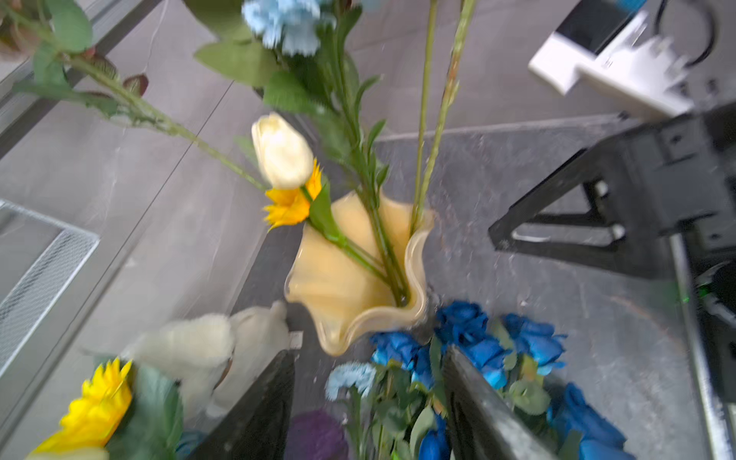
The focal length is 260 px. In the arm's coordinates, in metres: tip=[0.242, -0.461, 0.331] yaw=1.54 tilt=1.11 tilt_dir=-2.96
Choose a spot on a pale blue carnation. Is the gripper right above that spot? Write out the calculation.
Pale blue carnation: pixel (351, 374)
Going straight down, the gripper lands at: (464, 395)
Error right in the image: about -0.138 m
Error up in the image: about 0.024 m
Image right, in the arm's axes = (cos(yaw), sin(yaw)) = (cos(1.54), sin(1.54)) = (0.031, 1.000)
Image up, in the arm's axes = (-sin(yaw), cos(yaw)) = (-1.000, 0.031)
Move = error right * image right + error up * image up = -0.138 * (0.031, 1.000) + 0.024 * (-1.000, 0.031) = (-0.028, -0.137) m
New position = tip + move = (0.242, -0.461) + (-0.028, -0.137) = (0.214, -0.598) m
Distance to move = sqrt((-0.028)^2 + (-0.137)^2) = 0.140 m
Lined up (within 0.02 m)? 0.140 >= 0.02, so no
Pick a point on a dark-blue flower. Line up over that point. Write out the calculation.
Dark-blue flower: pixel (538, 342)
Going straight down, the gripper lands at: (464, 395)
Error right in the image: about 0.095 m
Error up in the image: about 0.045 m
Image right, in the arm's axes = (cos(yaw), sin(yaw)) = (cos(1.54), sin(1.54)) = (0.031, 1.000)
Image up, in the arm's axes = (-sin(yaw), cos(yaw)) = (-1.000, 0.031)
Move = error right * image right + error up * image up = 0.095 * (0.031, 1.000) + 0.045 * (-1.000, 0.031) = (-0.042, 0.096) m
New position = tip + move = (0.242, -0.461) + (-0.042, 0.096) = (0.200, -0.365) m
Distance to move = sqrt((-0.042)^2 + 0.096^2) = 0.105 m
Lined up before moving (within 0.02 m)? 0.105 >= 0.02, so no
